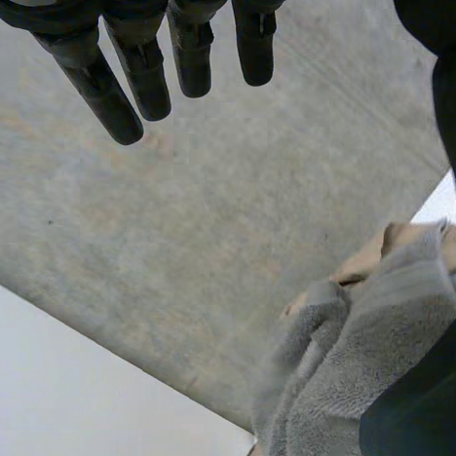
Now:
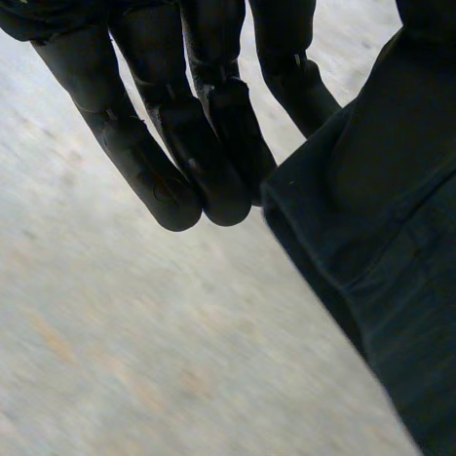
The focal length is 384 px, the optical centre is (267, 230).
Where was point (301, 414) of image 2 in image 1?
[263, 158]
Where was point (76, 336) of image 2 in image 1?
[30, 111]
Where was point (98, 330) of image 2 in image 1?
[52, 103]
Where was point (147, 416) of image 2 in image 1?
[121, 176]
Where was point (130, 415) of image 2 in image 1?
[105, 178]
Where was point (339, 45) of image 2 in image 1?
out of view
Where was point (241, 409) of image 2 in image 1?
[207, 160]
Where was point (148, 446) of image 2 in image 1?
[128, 202]
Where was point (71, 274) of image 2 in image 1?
[3, 45]
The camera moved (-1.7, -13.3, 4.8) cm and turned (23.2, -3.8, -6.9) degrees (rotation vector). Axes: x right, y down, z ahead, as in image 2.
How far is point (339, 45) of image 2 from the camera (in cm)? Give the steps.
Match in image 1: out of view, so can't triangulate
Depth by eye ≈ 69.5 cm
